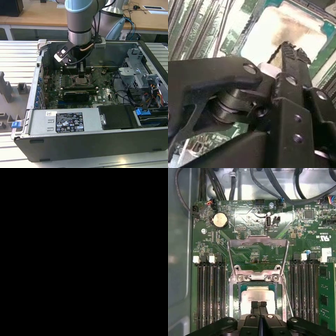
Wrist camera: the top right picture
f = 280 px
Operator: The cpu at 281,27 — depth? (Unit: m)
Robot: approx. 0.162 meters
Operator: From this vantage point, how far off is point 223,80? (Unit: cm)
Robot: approx. 9.9 centimeters
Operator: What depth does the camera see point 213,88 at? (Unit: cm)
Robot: approx. 9.7 centimeters
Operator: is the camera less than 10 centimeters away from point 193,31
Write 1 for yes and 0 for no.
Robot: 0
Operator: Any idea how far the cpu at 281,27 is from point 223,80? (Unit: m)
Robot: approx. 0.076 meters
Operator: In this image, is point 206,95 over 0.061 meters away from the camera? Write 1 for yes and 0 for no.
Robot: 1
